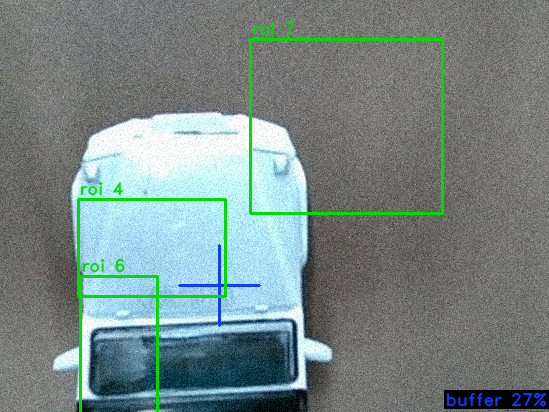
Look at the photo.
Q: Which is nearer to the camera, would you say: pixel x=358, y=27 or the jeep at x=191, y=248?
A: the jeep at x=191, y=248
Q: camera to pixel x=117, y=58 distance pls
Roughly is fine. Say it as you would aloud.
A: fifteen centimetres
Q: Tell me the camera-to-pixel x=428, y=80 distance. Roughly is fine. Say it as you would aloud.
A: sixteen centimetres
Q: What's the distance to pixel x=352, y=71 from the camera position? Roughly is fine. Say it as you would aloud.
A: sixteen centimetres
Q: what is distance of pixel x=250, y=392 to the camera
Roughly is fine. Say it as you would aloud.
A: thirteen centimetres
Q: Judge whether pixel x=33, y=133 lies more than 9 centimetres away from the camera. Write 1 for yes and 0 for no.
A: 1
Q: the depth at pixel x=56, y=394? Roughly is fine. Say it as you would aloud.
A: sixteen centimetres
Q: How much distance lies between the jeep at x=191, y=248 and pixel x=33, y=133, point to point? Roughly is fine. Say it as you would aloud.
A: five centimetres
